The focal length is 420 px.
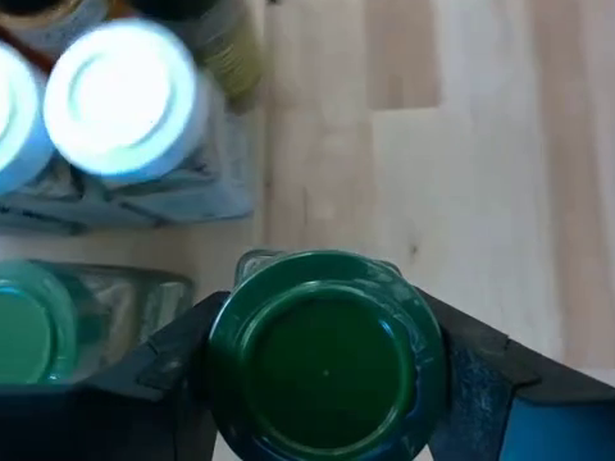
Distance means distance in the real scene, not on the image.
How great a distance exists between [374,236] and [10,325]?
7.70 inches

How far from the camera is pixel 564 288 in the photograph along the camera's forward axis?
9.75 inches

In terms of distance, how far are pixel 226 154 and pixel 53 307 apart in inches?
3.14

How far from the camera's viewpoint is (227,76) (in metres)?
0.18

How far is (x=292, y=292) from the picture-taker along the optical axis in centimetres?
7.4

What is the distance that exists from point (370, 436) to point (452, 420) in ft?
0.05

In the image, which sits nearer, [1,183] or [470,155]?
[1,183]

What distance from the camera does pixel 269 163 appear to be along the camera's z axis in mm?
263

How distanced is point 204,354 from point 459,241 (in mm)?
211

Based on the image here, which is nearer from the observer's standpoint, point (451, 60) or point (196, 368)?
point (196, 368)

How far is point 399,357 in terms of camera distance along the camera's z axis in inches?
2.86

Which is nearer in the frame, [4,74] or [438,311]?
[438,311]

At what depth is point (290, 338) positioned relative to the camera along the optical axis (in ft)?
0.24

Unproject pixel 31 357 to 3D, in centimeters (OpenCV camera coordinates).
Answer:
(-6.9, 3.2, 9.8)

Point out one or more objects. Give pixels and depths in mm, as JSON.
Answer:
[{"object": "white-lidded jars", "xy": [123, 97], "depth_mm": 110}]

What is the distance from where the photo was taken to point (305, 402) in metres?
0.07

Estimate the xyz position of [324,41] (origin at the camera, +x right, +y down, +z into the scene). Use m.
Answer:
(0.011, -0.123, 0.272)

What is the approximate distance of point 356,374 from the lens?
0.07 m
